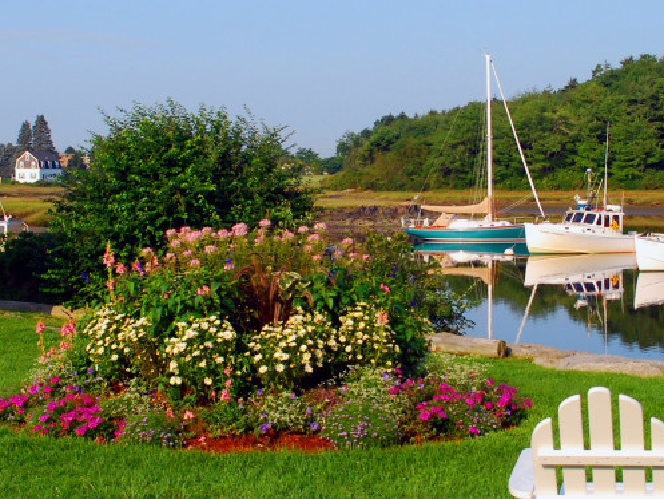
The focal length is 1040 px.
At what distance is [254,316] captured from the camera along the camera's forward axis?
28.7ft

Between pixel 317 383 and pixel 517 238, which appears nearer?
pixel 317 383

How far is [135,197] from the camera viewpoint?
617 inches

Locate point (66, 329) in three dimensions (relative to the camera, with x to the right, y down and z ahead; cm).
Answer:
(-228, 69, 919)

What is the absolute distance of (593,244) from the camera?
4618 cm

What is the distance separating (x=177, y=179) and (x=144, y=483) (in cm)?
941

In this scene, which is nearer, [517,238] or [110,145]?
[110,145]

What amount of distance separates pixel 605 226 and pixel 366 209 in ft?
93.4

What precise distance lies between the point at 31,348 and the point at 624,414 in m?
9.38

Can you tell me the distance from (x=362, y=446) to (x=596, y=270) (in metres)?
34.3

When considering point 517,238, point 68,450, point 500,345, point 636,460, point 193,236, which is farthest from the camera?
point 517,238

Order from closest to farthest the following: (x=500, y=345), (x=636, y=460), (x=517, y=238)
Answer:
(x=636, y=460) → (x=500, y=345) → (x=517, y=238)

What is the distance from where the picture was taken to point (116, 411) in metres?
7.95

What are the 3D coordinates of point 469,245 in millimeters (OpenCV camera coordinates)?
(6821, -198, 51227)

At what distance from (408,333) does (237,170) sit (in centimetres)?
813

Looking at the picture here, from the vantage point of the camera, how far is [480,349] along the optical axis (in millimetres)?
13047

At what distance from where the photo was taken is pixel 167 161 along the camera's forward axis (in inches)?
622

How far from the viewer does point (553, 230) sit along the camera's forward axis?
151 feet

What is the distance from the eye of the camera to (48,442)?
771 cm

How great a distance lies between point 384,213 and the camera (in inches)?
2813

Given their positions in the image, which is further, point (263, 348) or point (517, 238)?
point (517, 238)

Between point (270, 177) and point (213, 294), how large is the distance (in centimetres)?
855

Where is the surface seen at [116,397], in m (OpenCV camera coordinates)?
(-1.66, 1.14, 8.24)
